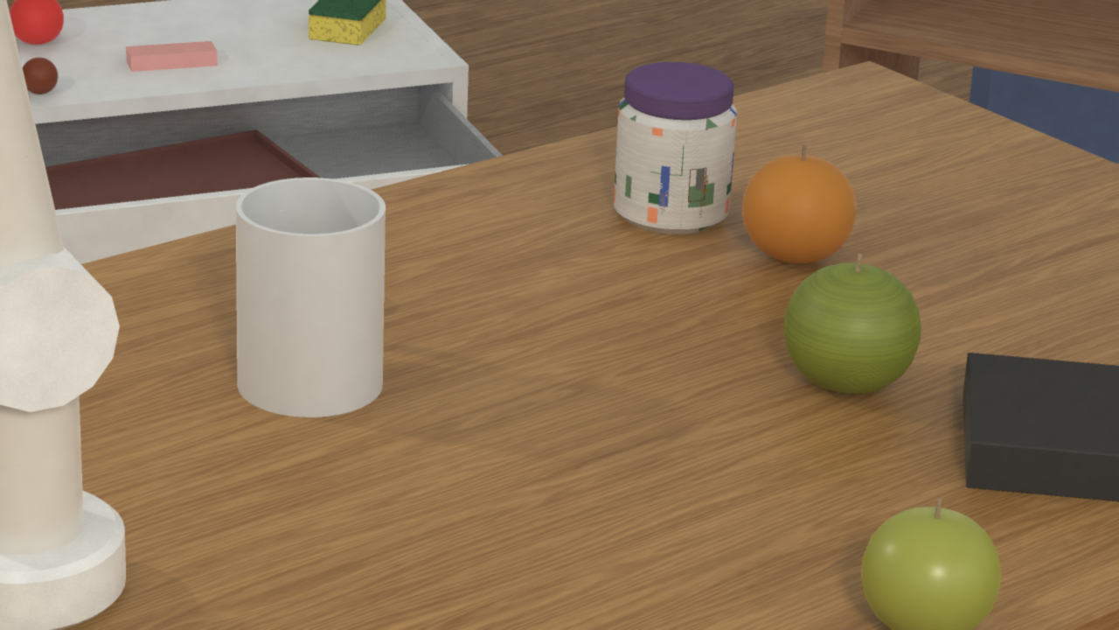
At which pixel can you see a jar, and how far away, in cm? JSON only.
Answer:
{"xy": [675, 148], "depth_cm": 176.8}

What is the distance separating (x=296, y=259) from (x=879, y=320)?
0.329 m

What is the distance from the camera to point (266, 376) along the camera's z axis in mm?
1543

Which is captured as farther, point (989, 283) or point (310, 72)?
point (310, 72)

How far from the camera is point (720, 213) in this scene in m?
1.804

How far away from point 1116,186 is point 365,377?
616mm

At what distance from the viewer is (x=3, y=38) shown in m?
1.225

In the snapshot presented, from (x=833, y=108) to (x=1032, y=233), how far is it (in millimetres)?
245

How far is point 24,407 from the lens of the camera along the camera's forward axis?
1282 millimetres

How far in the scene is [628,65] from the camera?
14.801ft

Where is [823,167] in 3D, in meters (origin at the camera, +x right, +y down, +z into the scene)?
(0.166, -0.093, 1.742)

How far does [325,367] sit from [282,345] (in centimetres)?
2.7

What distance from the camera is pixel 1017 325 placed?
1695 millimetres

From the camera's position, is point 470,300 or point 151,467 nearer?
point 151,467

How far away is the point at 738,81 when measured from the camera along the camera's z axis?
446.2cm

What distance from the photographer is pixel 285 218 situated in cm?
157.8

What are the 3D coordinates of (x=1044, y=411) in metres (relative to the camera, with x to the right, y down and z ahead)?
(0.267, 0.053, 1.527)

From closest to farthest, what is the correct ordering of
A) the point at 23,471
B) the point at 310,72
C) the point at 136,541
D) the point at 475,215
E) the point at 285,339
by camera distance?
the point at 23,471
the point at 136,541
the point at 285,339
the point at 475,215
the point at 310,72
